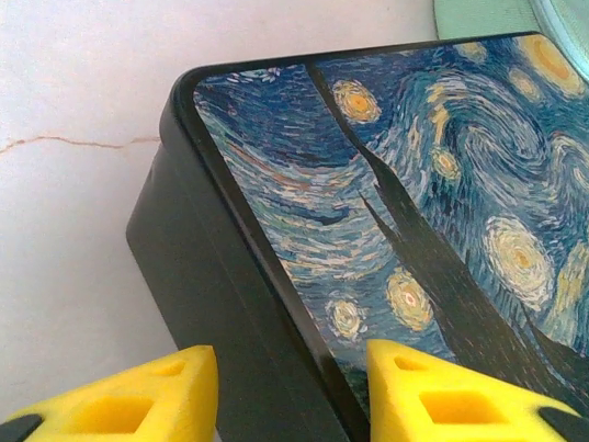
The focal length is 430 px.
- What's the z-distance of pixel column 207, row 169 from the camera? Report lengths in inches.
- 3.7 inches.
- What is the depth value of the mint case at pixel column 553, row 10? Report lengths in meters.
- 0.258 meters.
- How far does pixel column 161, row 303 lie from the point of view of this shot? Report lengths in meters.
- 0.154 meters.
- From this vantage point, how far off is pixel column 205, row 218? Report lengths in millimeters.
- 100 millimeters.
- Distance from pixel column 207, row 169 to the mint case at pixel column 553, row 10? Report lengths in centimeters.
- 26.5 centimeters.
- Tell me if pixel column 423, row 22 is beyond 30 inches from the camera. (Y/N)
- N.
